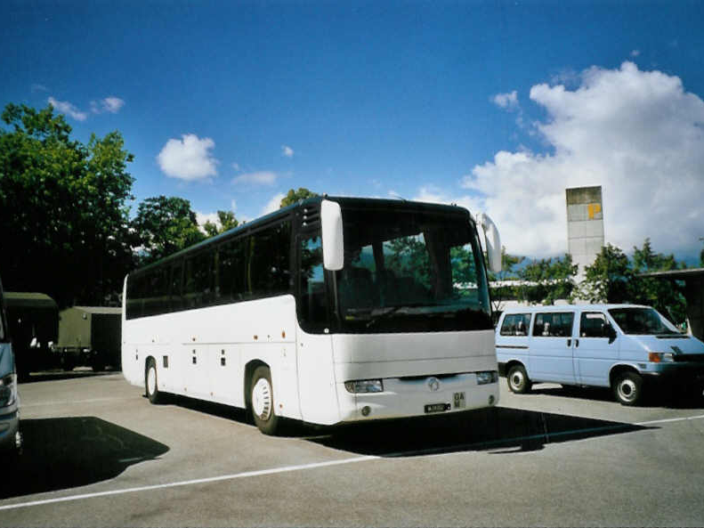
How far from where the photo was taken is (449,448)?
25.6ft

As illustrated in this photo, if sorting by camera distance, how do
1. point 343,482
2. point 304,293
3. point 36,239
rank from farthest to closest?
point 36,239, point 304,293, point 343,482

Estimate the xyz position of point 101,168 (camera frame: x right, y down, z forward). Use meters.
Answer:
(-12.66, -4.82, 32.32)

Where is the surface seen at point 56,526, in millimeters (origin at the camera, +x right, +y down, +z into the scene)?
(-2269, 2016, 4894)

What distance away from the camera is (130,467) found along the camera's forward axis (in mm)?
7077

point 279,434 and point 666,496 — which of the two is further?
point 279,434

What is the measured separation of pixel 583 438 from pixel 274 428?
13.4 feet

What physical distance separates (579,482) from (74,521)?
14.4 feet

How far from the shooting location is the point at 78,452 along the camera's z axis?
8.01 m

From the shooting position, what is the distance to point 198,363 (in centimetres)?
1144

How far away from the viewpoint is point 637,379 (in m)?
11.4

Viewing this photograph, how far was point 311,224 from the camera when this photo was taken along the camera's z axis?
799cm

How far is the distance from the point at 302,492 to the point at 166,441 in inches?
149

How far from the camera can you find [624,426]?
9256mm

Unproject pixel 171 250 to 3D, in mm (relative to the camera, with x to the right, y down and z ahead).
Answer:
(-11520, -849, 40819)

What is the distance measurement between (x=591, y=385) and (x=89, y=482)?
9.18 m

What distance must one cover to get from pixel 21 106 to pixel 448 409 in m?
30.7

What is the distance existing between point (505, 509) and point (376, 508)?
1021 millimetres

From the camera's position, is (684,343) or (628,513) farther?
(684,343)

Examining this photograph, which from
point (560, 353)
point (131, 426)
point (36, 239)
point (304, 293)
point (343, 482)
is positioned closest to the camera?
point (343, 482)

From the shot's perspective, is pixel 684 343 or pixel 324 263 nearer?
pixel 324 263

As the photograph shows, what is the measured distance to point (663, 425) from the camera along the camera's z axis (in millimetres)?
9285

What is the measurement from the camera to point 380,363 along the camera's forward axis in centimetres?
748
